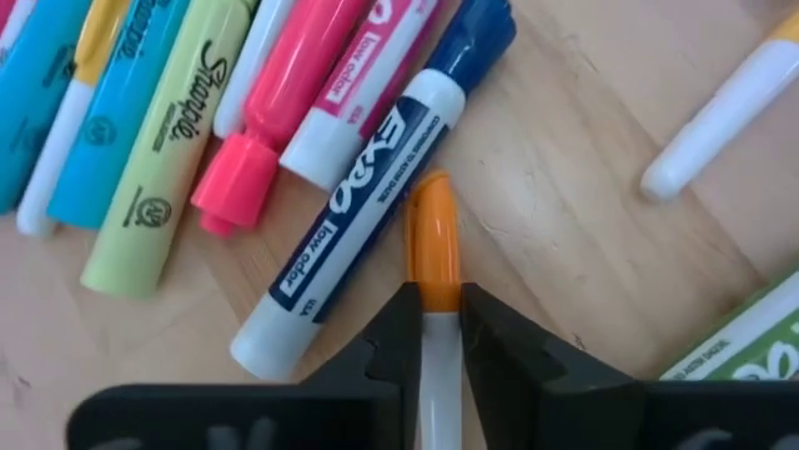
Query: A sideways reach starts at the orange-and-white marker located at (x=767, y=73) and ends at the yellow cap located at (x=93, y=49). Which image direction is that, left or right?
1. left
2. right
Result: 1. left
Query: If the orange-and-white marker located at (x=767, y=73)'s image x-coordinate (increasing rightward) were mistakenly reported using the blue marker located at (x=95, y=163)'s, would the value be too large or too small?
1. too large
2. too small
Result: 2. too small
